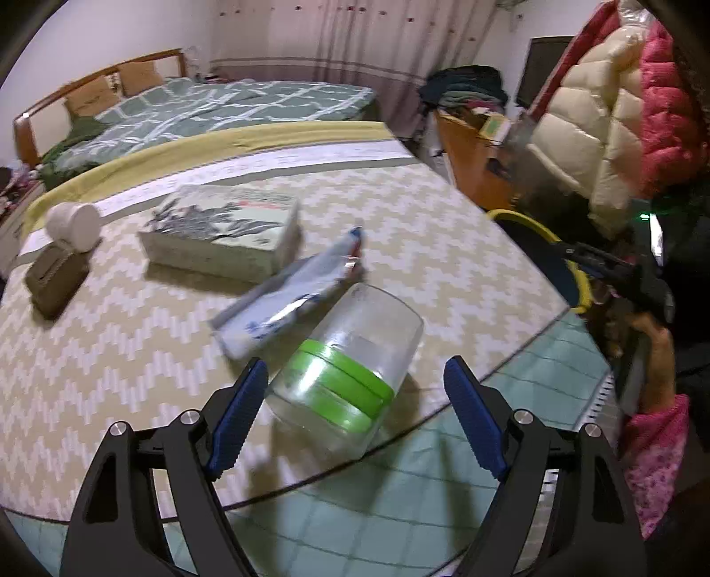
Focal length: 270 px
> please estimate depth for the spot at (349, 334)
I'd estimate 12.0cm.
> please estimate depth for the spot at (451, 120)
I'd estimate 157.5cm.
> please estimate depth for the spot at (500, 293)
I'd estimate 22.4cm.
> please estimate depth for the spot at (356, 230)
I'd estimate 18.8cm.
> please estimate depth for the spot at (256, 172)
I'd estimate 28.7cm.
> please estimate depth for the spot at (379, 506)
I'd estimate 10.8cm.
